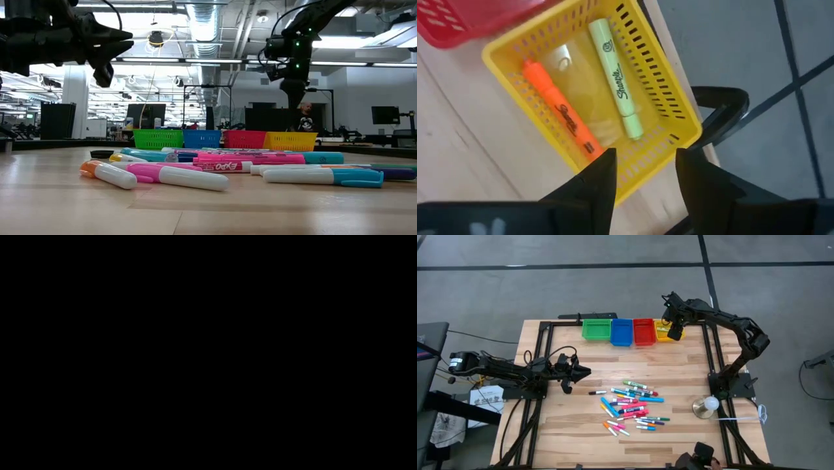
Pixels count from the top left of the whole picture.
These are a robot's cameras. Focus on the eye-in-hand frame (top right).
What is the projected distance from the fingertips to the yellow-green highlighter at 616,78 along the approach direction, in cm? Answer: About 10.8 cm
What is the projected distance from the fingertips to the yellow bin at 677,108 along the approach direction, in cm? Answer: About 9.4 cm
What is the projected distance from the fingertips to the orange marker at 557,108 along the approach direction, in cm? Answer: About 8.4 cm
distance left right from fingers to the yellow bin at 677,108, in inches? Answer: 1.5 in right
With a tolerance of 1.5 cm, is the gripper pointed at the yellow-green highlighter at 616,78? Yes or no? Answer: No
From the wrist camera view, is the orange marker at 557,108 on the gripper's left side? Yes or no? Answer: Yes
